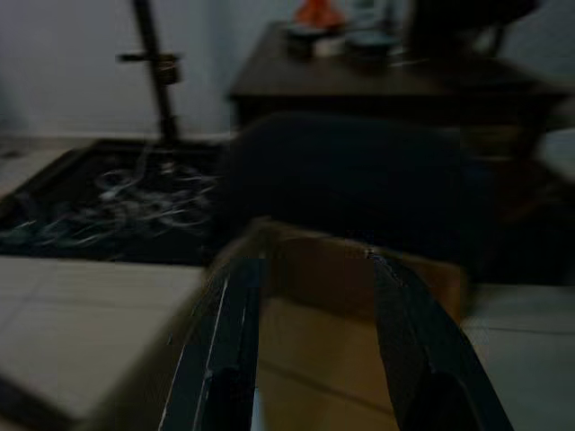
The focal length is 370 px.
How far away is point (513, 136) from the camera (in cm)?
80.8

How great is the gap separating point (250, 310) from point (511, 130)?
902 millimetres

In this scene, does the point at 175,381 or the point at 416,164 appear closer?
the point at 175,381

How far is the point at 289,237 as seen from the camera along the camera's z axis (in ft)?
1.86

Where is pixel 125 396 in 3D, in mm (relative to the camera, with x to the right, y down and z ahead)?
(-157, 182, 358)

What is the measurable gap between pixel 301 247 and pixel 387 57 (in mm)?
621

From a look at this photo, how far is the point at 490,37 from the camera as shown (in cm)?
108.0

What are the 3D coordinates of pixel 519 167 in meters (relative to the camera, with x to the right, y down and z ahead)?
(0.540, -0.101, 0.838)

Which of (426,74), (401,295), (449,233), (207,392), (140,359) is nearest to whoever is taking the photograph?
(207,392)

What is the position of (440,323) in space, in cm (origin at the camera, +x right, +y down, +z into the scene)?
(3.2, 2.4, 7.6)

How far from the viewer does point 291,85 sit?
0.79 meters

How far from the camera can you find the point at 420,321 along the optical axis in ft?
0.25

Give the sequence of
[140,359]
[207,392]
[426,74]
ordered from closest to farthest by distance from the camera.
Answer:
[207,392], [140,359], [426,74]

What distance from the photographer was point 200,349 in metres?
0.07

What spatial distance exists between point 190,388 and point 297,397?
514 mm

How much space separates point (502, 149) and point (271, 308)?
65.0 cm

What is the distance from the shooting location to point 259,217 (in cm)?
58.3

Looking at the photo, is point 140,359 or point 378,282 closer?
point 378,282

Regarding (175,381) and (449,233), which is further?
(449,233)

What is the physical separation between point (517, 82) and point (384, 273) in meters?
0.88

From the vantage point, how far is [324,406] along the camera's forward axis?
19.92 inches

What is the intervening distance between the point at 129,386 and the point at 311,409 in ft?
0.84

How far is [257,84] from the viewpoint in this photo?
80.2 centimetres
